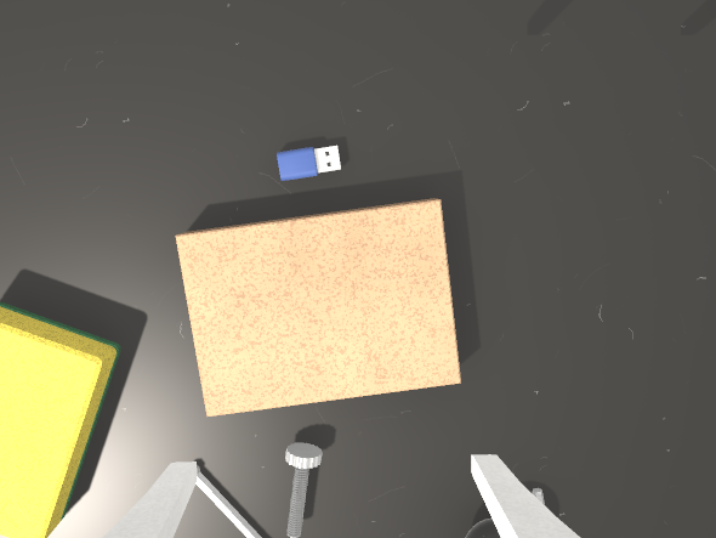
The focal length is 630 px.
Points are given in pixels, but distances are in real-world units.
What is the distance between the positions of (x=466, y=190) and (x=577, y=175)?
2.26 inches

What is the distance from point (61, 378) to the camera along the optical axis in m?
0.30

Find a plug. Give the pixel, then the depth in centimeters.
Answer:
(307, 162), 31.2 centimeters

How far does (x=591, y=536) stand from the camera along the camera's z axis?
35.5 centimetres

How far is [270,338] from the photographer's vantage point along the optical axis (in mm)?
312

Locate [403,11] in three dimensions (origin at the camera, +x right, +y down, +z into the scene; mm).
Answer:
(23, -128, 313)

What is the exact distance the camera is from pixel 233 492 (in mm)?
346

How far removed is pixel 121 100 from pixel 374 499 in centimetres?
25.1

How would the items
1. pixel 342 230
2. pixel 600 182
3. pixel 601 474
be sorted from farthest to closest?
pixel 601 474 > pixel 600 182 > pixel 342 230

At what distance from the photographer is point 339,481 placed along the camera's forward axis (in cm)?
34.7

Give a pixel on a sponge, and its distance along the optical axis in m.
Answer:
(26, 417), 0.306 m

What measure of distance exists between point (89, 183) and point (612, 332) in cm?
28.5

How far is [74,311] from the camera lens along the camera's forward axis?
12.98 inches

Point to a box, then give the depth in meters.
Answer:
(320, 306), 0.310 meters

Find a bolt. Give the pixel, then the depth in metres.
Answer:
(302,463), 0.325 metres

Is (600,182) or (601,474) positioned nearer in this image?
(600,182)

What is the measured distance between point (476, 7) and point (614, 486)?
266 mm

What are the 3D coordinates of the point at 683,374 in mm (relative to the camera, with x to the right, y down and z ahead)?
(176, 57, 344)

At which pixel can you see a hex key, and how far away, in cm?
[237,519], 34.2 cm

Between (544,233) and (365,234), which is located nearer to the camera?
(365,234)

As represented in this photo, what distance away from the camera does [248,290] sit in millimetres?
308

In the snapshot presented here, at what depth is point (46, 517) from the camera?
0.31m
